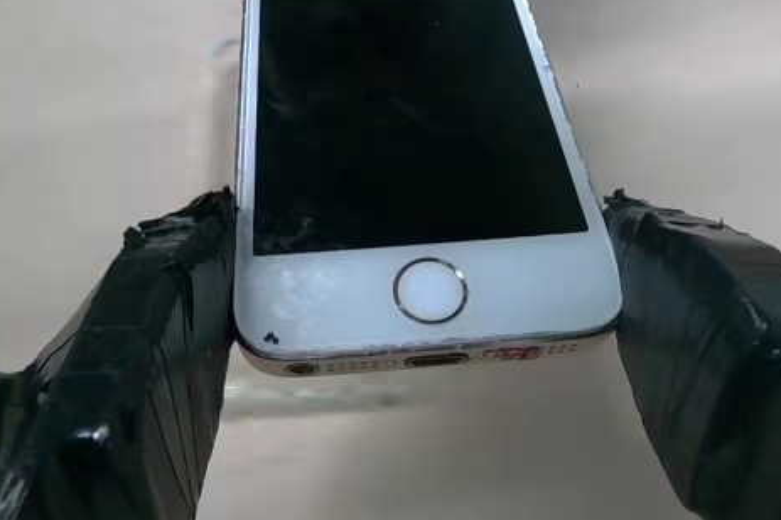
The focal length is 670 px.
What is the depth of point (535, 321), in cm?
9.0
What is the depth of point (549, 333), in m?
0.089
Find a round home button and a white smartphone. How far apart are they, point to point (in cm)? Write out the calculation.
Round home button: pixel (430, 291), depth ≈ 9.3 cm
White smartphone: pixel (422, 227), depth ≈ 9.9 cm
Gap across the image ≈ 0.8 cm
Depth gap = 9.9 − 9.3 = 0.6 cm
Straight-line distance = √(gap across the image² + depth gap²) = √(0.8² + 0.6²) = 1.0 cm
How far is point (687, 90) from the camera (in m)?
0.203
